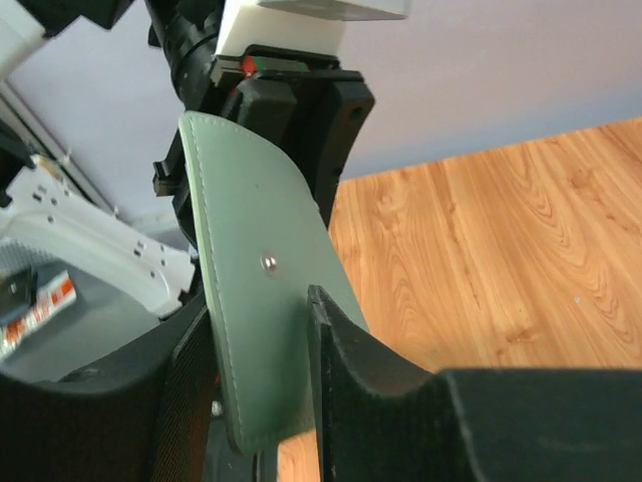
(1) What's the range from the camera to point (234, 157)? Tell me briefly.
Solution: Roughly 15 centimetres from the viewpoint.
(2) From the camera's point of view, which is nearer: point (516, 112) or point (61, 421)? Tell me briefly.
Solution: Closer: point (61, 421)
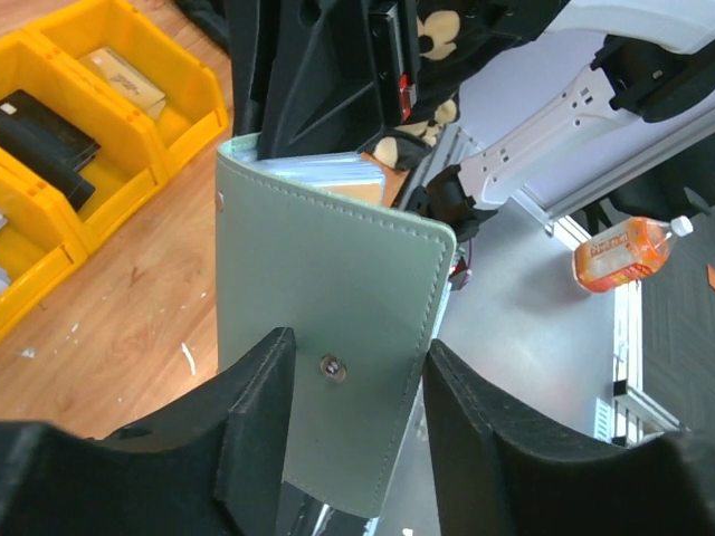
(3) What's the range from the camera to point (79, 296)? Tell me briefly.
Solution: Roughly 45 centimetres from the viewpoint.
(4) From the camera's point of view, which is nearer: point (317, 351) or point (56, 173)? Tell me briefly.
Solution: Closer: point (317, 351)
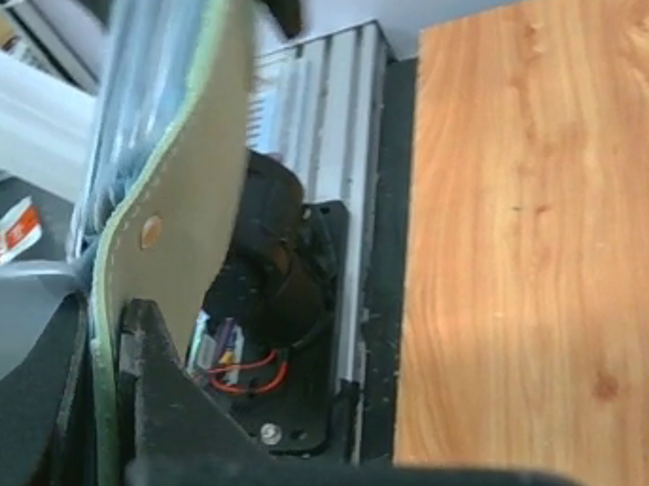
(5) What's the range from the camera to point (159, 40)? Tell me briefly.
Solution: Roughly 16 centimetres from the viewpoint.
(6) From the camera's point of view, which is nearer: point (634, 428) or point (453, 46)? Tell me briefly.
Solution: Closer: point (634, 428)
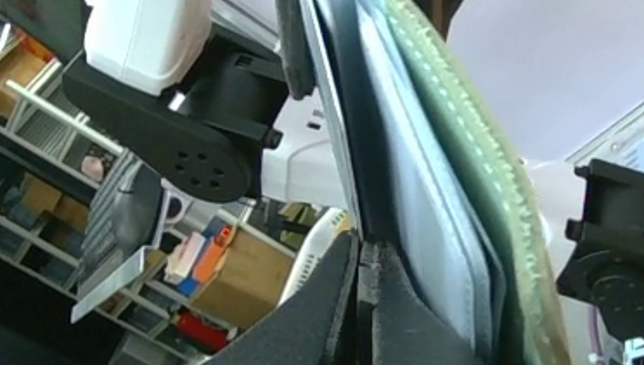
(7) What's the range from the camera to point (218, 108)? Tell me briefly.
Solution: Roughly 44 centimetres from the viewpoint.
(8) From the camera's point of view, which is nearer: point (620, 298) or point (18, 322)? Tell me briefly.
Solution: Closer: point (620, 298)
